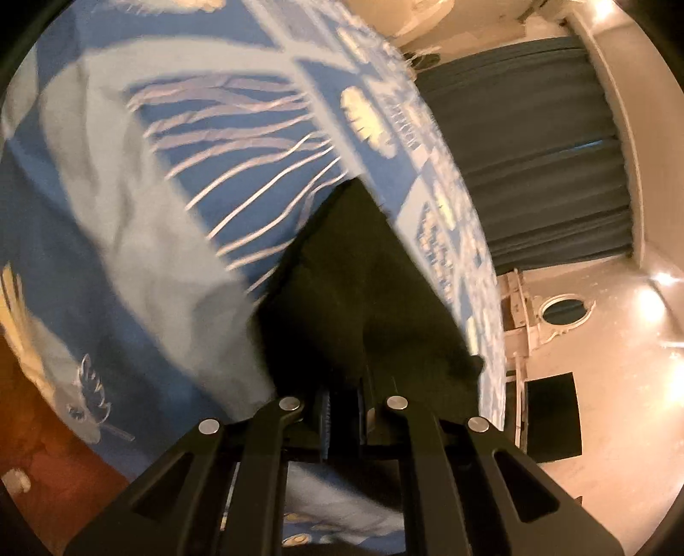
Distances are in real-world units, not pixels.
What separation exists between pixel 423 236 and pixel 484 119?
279.1 centimetres

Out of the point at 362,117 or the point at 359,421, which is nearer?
the point at 359,421

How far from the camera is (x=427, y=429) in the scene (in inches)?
2.44

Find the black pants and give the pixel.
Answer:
(355, 291)

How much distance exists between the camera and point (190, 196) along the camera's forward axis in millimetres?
94

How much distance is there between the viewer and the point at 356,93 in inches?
12.40

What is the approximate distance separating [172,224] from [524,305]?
3.09m

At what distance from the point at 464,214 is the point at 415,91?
81.0 centimetres

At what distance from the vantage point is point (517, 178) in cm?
230.9

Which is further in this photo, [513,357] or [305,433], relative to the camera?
[513,357]

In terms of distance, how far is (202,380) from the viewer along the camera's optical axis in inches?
3.55

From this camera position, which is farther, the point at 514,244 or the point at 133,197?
the point at 514,244

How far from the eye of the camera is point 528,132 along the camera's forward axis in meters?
1.94

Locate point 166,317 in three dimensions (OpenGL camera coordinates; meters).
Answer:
(-0.066, -0.012, -0.082)

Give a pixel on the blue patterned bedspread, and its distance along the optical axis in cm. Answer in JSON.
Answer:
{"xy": [128, 240], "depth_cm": 7.2}

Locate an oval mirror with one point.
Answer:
[564, 308]

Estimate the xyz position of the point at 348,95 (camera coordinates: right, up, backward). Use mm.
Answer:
(8, 257, -286)

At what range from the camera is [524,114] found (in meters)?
1.85

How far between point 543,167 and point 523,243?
3.343 feet

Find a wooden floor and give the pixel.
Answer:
(39, 462)

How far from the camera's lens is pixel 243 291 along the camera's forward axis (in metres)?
0.11
